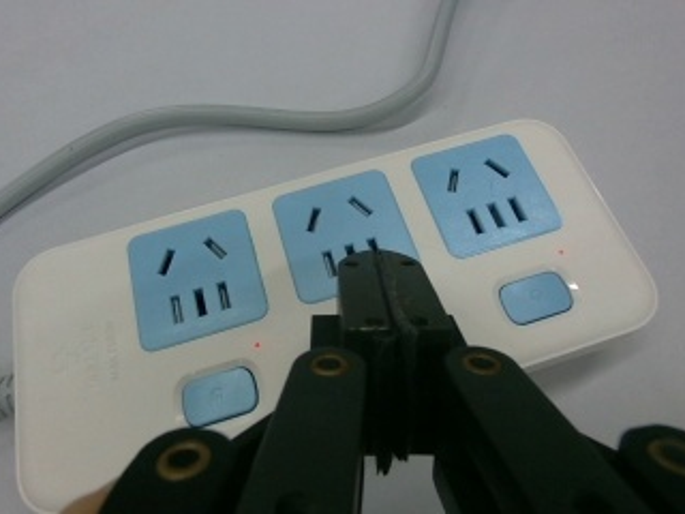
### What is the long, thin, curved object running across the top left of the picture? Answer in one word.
Cable

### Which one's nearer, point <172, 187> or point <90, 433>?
point <90, 433>

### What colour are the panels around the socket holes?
The panels around the socket holes are light blue.

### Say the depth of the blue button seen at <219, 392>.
approx. 11.3 cm

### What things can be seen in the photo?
A power strip, a grey cable and a dark gripper are in view on a pale surface.

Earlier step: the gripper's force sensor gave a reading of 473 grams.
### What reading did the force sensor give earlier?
The force sensor gave a reading of 473 grams.

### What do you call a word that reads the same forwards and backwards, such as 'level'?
A word that reads the same forwards and backwards is called a palindrome.

